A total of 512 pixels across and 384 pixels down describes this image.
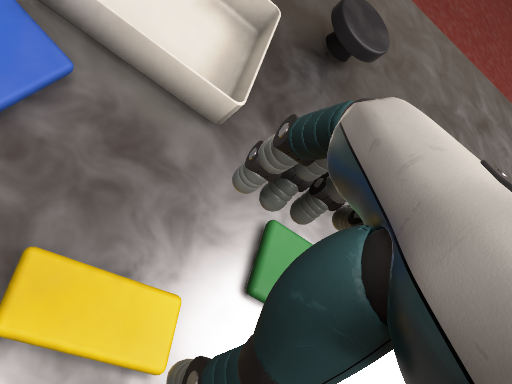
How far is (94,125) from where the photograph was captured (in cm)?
37.5

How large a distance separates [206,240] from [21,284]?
15.3 cm

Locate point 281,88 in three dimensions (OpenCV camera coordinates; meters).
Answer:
(0.030, -0.121, 0.531)

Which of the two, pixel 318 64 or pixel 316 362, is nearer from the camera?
pixel 316 362

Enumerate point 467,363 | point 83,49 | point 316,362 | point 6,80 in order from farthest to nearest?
point 83,49
point 6,80
point 316,362
point 467,363

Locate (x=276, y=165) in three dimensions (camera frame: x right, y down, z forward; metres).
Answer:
(0.009, -0.011, 0.193)

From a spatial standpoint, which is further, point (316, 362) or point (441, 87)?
point (441, 87)

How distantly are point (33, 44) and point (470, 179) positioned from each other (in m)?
0.35

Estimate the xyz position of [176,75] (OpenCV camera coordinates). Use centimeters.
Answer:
(-7.1, -10.4, 40.7)

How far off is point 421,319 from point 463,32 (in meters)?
3.54

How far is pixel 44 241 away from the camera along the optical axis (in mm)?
322

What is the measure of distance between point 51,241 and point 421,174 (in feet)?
0.96

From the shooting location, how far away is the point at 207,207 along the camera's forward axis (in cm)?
41.3

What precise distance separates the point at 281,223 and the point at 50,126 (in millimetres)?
228

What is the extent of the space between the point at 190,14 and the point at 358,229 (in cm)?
43.5

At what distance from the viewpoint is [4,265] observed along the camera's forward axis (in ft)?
0.99

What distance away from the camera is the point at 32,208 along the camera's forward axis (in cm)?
32.4

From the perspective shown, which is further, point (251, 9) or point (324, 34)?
point (324, 34)

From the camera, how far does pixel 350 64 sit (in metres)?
0.64

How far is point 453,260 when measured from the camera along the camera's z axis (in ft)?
0.26

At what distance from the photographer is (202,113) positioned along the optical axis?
1.437 feet

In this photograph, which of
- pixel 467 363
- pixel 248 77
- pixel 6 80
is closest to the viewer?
pixel 467 363

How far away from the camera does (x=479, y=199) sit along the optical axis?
0.09 metres
